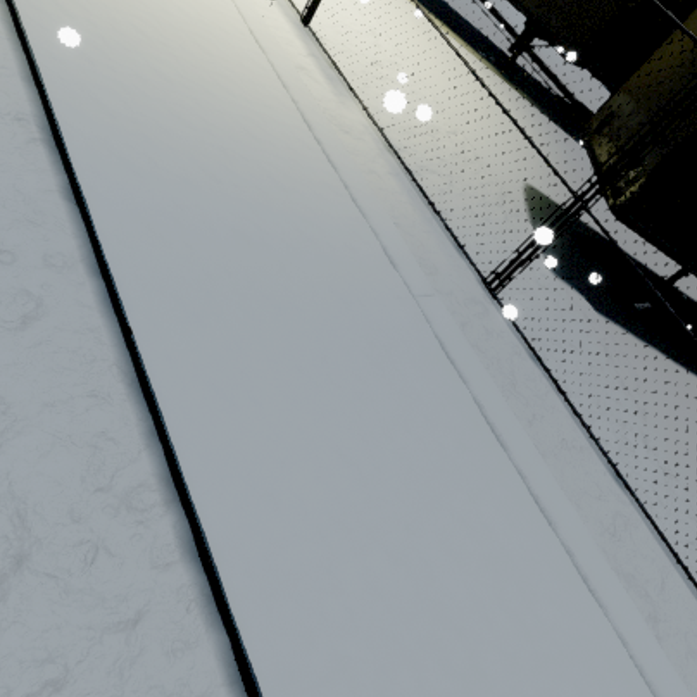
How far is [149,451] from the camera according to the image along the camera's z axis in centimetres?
318

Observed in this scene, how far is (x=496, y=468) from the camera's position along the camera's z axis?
4.29m

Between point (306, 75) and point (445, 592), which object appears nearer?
point (445, 592)

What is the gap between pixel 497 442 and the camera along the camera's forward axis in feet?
14.7

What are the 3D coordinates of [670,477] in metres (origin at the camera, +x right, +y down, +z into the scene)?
(3.56, 1.40, 5.90)

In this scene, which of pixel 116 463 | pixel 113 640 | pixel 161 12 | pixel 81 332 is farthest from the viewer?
pixel 161 12

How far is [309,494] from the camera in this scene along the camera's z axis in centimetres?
334

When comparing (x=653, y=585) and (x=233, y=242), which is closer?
(x=233, y=242)

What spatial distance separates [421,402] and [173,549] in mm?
2024

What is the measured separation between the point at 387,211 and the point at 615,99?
15.1 feet

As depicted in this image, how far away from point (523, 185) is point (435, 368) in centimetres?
587

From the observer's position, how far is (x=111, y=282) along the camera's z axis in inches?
139

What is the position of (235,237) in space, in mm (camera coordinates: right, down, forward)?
(-843, -866, 4260)

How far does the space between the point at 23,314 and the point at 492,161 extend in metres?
7.72

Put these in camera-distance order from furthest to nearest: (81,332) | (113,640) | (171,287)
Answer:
(171,287) > (81,332) > (113,640)

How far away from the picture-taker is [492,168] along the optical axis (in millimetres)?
8771

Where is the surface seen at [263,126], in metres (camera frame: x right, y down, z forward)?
(-0.81, -2.18, 5.33)

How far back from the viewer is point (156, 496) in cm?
307

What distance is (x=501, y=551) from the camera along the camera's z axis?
12.6 ft

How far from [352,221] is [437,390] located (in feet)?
6.08

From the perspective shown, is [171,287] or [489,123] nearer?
[171,287]

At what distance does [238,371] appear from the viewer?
3577mm

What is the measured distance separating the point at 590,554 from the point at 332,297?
282 centimetres
